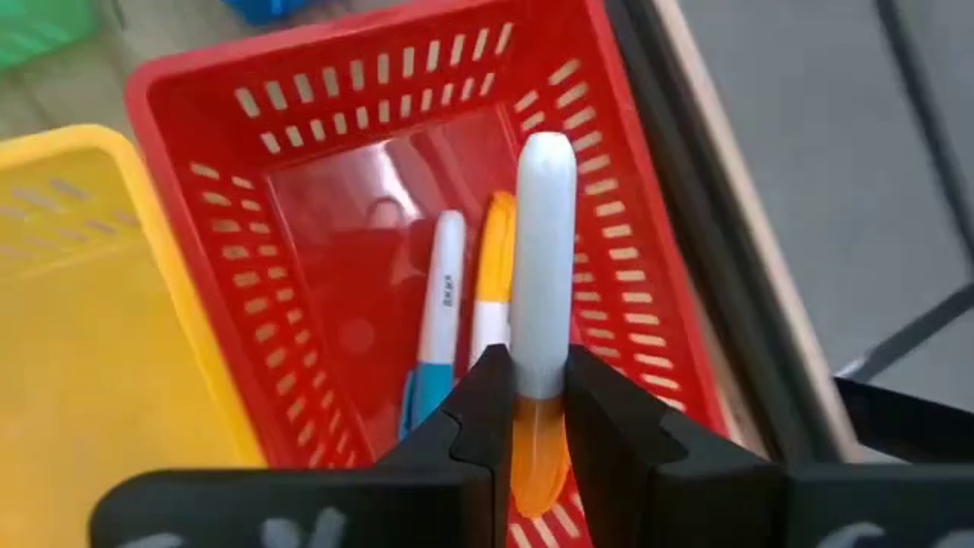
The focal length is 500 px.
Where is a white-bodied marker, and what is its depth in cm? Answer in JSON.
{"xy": [541, 245], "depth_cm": 9.9}
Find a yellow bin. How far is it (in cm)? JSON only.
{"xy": [92, 335], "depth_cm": 14.7}
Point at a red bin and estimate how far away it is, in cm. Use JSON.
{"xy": [321, 107], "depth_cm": 13.7}
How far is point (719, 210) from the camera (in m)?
0.184
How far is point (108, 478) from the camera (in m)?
0.149
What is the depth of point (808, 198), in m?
1.153
